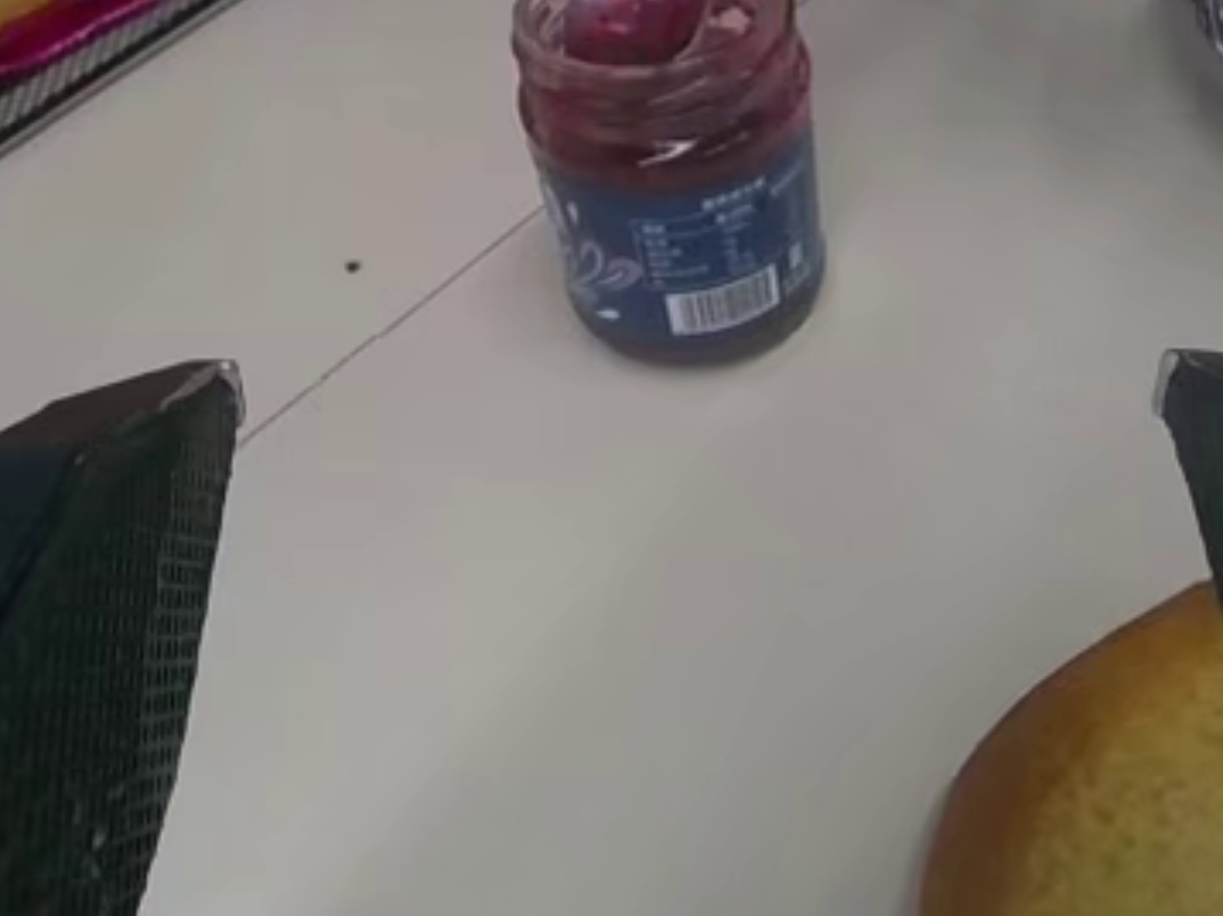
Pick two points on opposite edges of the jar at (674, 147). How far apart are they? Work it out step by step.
Real size ≈ 5.5 cm
Opposite edges: (535, 161), (811, 134)
Size in the image = sqrt((811 - 535)^2 + (161 - 134)^2) = 277 px
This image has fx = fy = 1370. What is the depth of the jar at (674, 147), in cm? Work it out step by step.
Distance = focal length * real size / size in the image = 1370 * 5.5 / 277 = 27.2 cm
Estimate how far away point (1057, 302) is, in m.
0.295
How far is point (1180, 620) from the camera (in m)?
0.216
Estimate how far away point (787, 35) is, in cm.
26.0
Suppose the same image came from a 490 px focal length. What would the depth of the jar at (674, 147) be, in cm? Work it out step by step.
Distance = focal length * real size / size in the image = 490 * 5.5 / 277 = 9.7 cm
